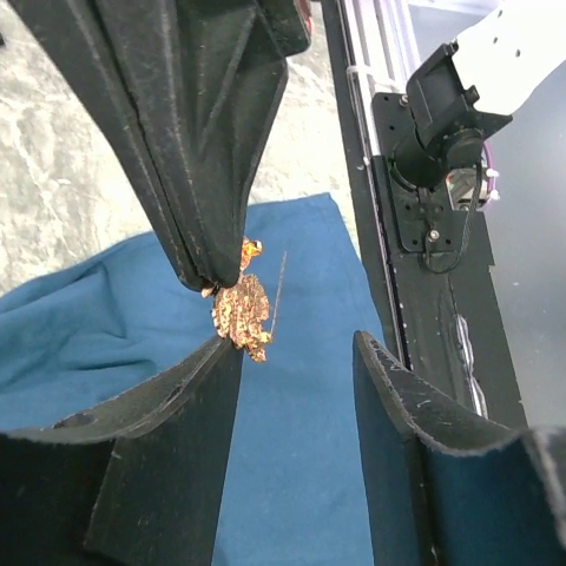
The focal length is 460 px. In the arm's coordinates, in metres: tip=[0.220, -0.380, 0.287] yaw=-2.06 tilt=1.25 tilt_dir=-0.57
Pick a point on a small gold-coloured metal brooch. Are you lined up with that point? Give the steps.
Small gold-coloured metal brooch: at (242, 305)
Spot straight below the gripper: (236, 412)
Gap right in the image: about -0.019 m
Gap up in the image: about 0.007 m
Image right, in the arm's axes = (cos(yaw), sin(yaw)) = (cos(-2.06), sin(-2.06)) = (-0.470, -0.883)
Image up, in the arm's axes = (-sin(yaw), cos(yaw)) = (0.883, -0.470)
Move = gap right * image right + gap up * image up = -0.019 * (-0.470, -0.883) + 0.007 * (0.883, -0.470) = (0.015, 0.013) m
Target = tip + move = (0.220, -0.380) + (0.015, 0.013) = (0.235, -0.367) m
Distance to move = sqrt(0.015^2 + 0.013^2) = 0.01985 m
Lined up (within 0.02 m)? 0.01985 < 0.02, so yes
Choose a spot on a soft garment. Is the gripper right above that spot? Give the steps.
Soft garment: at (83, 333)
Spot straight below the gripper: (236, 412)
Gap right in the image: about -0.126 m
Gap up in the image: about 0.054 m
Image right, in the arm's axes = (cos(yaw), sin(yaw)) = (cos(-2.06), sin(-2.06)) = (-0.470, -0.883)
Image up, in the arm's axes = (-sin(yaw), cos(yaw)) = (0.883, -0.470)
Move = gap right * image right + gap up * image up = -0.126 * (-0.470, -0.883) + 0.054 * (0.883, -0.470) = (0.107, 0.086) m
Target = tip + move = (0.220, -0.380) + (0.107, 0.086) = (0.327, -0.294) m
Distance to move = sqrt(0.107^2 + 0.086^2) = 0.137 m
Lined up (within 0.02 m)? 0.137 >= 0.02, so no
